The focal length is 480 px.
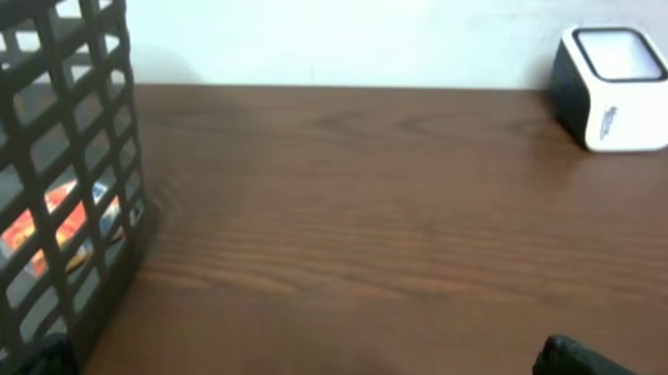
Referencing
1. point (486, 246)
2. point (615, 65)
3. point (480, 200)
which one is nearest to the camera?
point (486, 246)

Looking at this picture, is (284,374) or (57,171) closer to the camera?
(57,171)

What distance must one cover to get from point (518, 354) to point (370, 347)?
0.086m

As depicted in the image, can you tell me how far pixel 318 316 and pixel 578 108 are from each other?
13.43 inches

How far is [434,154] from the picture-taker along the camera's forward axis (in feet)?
1.540

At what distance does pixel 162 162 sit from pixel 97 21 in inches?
9.33

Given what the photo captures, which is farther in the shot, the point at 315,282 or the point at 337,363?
the point at 315,282

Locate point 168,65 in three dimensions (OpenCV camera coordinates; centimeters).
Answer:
(-21.3, -15.7, 60.7)

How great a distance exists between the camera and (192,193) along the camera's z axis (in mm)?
411

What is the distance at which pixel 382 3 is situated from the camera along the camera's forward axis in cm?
55.9

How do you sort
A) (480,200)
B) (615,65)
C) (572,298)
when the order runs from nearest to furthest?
1. (572,298)
2. (480,200)
3. (615,65)

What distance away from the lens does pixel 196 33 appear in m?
0.583

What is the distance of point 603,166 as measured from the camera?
45.5 centimetres

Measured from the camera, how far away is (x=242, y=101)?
0.567 m

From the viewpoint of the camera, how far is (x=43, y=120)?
0.635 feet

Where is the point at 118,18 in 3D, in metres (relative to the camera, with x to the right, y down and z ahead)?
(-0.117, -0.092, 0.253)

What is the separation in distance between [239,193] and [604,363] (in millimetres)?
357

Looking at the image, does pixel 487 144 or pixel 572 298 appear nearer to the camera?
pixel 572 298

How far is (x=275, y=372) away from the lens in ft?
0.887

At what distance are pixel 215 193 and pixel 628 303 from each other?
313 mm

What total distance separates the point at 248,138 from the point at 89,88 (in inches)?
10.38

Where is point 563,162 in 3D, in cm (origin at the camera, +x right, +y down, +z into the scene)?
(21.2, -2.3, 46.2)

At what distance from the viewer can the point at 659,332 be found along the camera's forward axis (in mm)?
300
